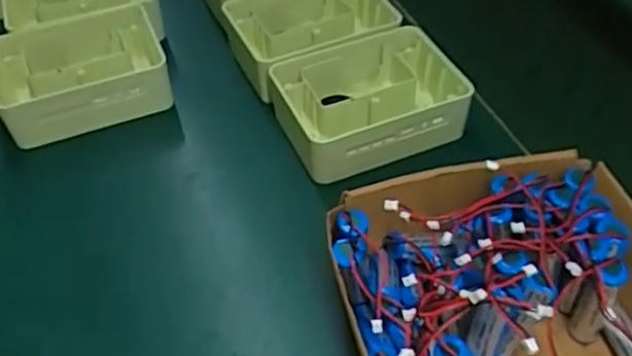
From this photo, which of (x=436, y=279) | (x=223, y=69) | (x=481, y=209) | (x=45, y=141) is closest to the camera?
(x=436, y=279)

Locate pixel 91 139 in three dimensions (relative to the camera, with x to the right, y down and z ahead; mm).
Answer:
(-196, -34, 571)

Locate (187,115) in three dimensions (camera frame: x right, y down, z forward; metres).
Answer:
(-0.113, -0.055, 0.578)

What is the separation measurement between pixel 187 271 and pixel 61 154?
16.6 centimetres

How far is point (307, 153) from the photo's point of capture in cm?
50.9

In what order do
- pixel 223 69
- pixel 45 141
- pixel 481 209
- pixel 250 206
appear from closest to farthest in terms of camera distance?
pixel 481 209 → pixel 250 206 → pixel 45 141 → pixel 223 69

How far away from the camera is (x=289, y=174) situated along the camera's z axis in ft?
1.74

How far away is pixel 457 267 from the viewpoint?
36.5 centimetres

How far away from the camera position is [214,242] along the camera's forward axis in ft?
1.64

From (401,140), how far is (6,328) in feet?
1.06

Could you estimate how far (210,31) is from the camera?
0.87 metres

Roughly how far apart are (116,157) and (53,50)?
155mm

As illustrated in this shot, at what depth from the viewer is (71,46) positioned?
62.4cm

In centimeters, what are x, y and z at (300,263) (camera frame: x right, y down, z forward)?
(-1.2, 6.2, 47.3)

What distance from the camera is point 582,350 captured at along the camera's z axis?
0.41 metres

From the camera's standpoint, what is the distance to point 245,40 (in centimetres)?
65.4

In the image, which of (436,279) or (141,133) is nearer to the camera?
(436,279)

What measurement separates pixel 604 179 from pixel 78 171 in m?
0.40

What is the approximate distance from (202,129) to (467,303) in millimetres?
311

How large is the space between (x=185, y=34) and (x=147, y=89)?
35.2 cm

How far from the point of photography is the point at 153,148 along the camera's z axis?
1.837ft

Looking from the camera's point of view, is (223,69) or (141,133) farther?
(223,69)
